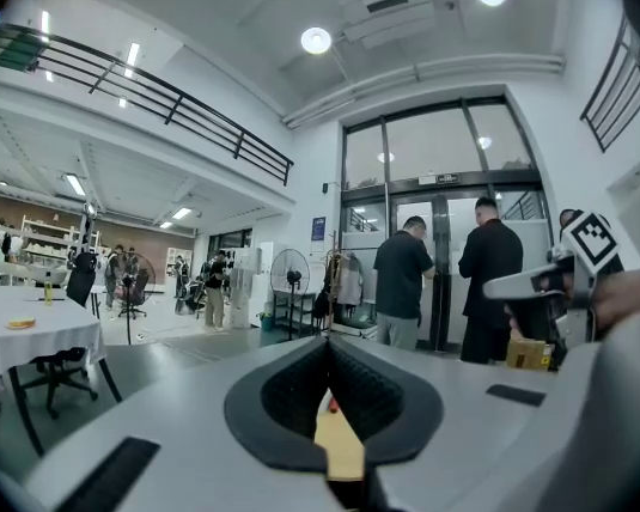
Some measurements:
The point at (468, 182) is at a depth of 2.19 m.
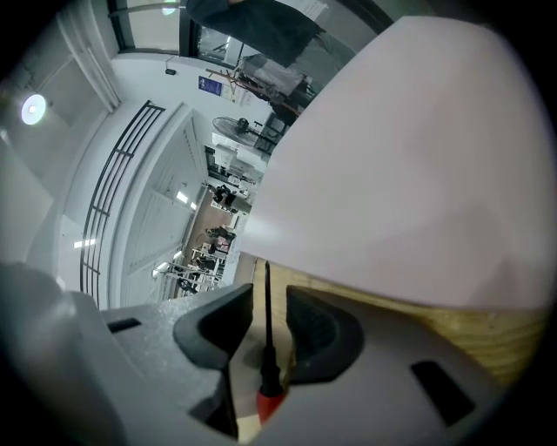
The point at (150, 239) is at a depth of 2.88 m.
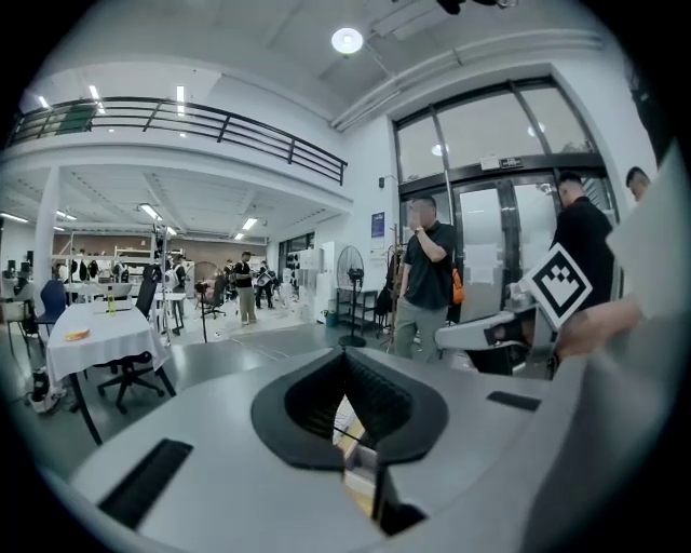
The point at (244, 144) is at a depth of 2.00 m.
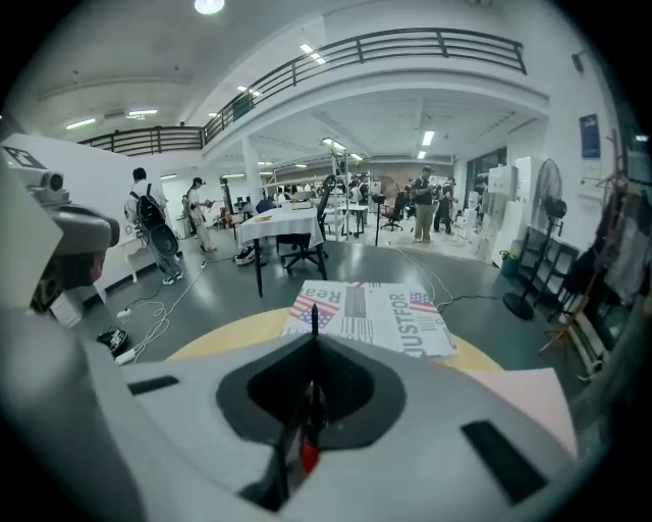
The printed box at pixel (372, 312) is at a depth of 0.25 m.
